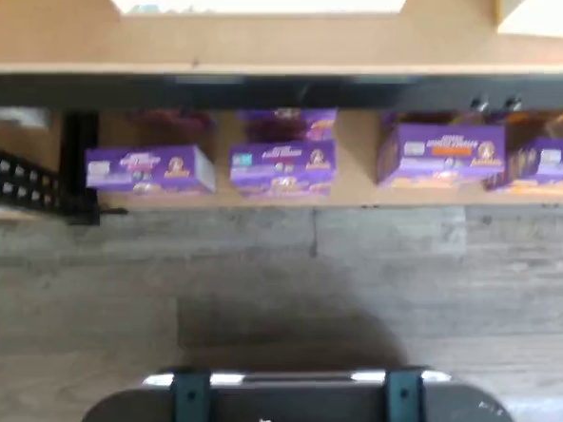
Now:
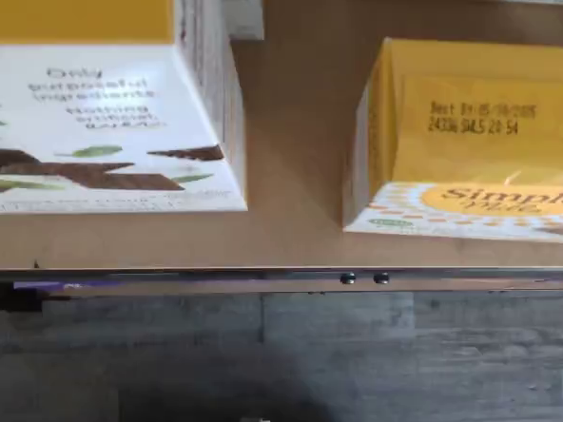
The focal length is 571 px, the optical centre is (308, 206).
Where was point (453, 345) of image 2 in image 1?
[504, 261]
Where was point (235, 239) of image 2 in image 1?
[388, 39]
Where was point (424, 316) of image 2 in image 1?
[476, 233]
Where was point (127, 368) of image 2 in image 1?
[185, 280]
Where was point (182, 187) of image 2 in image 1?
out of view
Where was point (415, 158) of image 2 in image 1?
out of view
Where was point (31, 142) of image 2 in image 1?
out of view
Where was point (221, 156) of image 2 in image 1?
out of view
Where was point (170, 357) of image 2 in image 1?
[226, 270]
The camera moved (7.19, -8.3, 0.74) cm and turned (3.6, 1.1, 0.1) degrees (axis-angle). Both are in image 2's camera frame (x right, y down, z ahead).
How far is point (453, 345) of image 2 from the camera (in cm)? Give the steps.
Same point in image 1: (504, 261)
Lens distortion: small
With the camera's turn undone = (504, 261) rotated by (-3.6, -1.1, -0.1) degrees = (493, 297)
Shift in y = 297 - 345 = -48 px
Pixels from centre = 297 - 206 = 91 px
Depth = (focal length · move down - pixels from centre · move ahead) / shift = (571 · (-8.3) - 91 · 0.74) / (-48) = (-4739.3 - 67.34) / (-48) = -4806.64 / (-48) = 100.1 cm
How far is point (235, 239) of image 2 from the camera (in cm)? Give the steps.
Same point in image 1: (388, 39)
Lens distortion: small
With the camera's turn undone = (388, 39) rotated by (-3.6, -1.1, -0.1) degrees = (375, 78)
Shift in y = 78 - 239 = -161 px
Pixels from centre = 78 - 206 = -128 px
Depth = (focal length · move down - pixels from centre · move ahead) / shift = (571 · (-8.3) - (-128) · 0.74) / (-161) = (-4739.3 - (-94.72)) / (-161) = -4644.58 / (-161) = 28.8 cm
